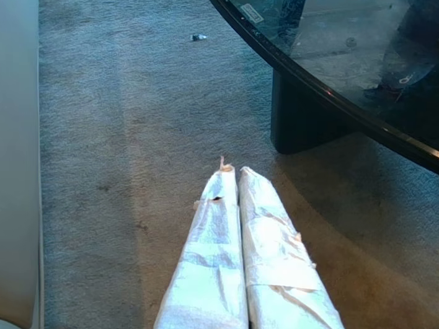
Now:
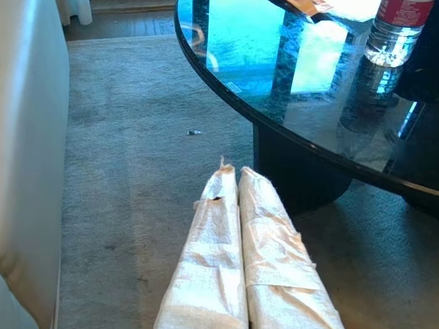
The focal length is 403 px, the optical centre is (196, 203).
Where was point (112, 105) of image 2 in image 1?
[98, 1]
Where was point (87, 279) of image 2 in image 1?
[79, 227]
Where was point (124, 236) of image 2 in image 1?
[118, 174]
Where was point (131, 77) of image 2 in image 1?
out of view
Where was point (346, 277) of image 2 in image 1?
[371, 222]
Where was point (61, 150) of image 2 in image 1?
[29, 82]
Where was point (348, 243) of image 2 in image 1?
[377, 180]
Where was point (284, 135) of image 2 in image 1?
[324, 97]
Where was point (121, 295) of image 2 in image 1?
[118, 246]
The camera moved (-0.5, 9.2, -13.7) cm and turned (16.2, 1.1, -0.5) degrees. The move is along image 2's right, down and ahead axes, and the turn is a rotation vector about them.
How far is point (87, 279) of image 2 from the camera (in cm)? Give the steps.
In image 1: (79, 227)
Lens distortion: small
With the camera's turn undone = (79, 227) rotated by (-16.2, -1.1, 0.5) degrees = (63, 346)
Shift in y = 346 - 279 = 67 px
Pixels from centre = 346 - 203 = 143 px
Depth = (focal length * move down - pixels from centre * move ahead) / shift = (403 * 9.2 - 143 * (-13.7)) / 67 = (3707.6 - (-1959.1)) / 67 = 5666.7 / 67 = 84.6 cm
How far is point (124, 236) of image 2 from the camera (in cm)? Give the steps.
In image 1: (118, 174)
Lens distortion: small
With the camera's turn undone = (118, 174) rotated by (-16.2, -1.1, 0.5) degrees = (108, 289)
Shift in y = 289 - 236 = 53 px
Pixels from centre = 289 - 203 = 86 px
Depth = (focal length * move down - pixels from centre * move ahead) / shift = (403 * 9.2 - 86 * (-13.7)) / 53 = (3707.6 - (-1178.2)) / 53 = 4885.8 / 53 = 92.2 cm
